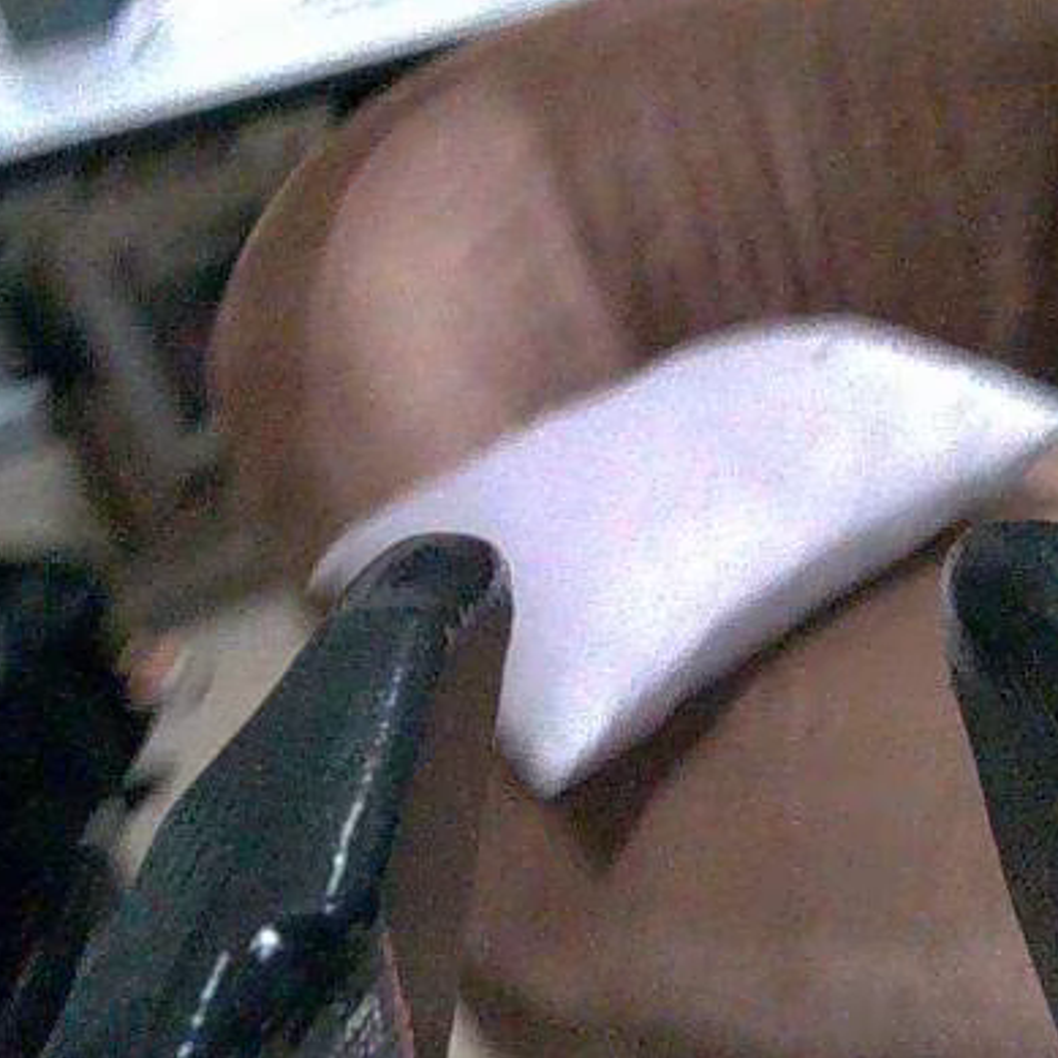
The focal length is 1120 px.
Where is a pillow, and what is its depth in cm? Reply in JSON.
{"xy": [675, 515], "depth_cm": 61.9}
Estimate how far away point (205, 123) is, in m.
0.927
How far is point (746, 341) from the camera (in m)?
0.775
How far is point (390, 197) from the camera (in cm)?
81.5
